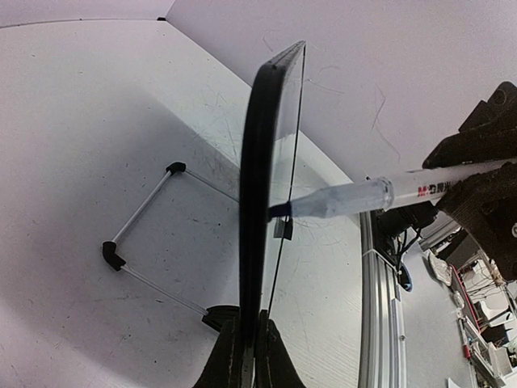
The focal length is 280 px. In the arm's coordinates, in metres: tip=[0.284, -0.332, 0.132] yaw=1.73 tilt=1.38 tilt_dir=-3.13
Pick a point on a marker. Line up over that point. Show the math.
Marker: at (363, 194)
Where the gripper would land: (149, 373)
Offset right in the picture: about -0.007 m, ignoring height (the point only appears right of the landing spot because of the viewpoint)
Offset up in the picture: about 0.012 m
Picture right, in the arm's axes = (cos(yaw), sin(yaw)) = (cos(1.73), sin(1.73)) = (-0.159, 0.987)
Picture up, in the arm's axes = (-sin(yaw), cos(yaw)) = (-0.987, -0.159)
Move = offset right * picture right + offset up * picture up = -0.007 * (-0.159, 0.987) + 0.012 * (-0.987, -0.159) = (-0.011, -0.009) m
Goal = tip + move = (0.284, -0.332) + (-0.011, -0.009) = (0.273, -0.341) m
Distance to move = sqrt((-0.011)^2 + (-0.009)^2) = 0.014 m
Lined up before moving (within 0.02 m)? 0.014 < 0.02, so yes
